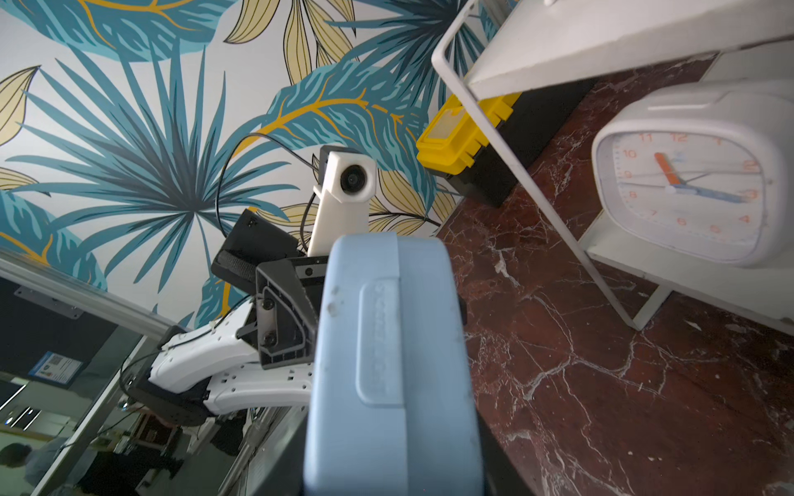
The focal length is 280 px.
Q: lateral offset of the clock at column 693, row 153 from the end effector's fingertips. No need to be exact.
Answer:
right 6in
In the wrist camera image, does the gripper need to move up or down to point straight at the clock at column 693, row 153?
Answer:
up
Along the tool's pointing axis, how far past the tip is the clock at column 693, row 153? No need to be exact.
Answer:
4in
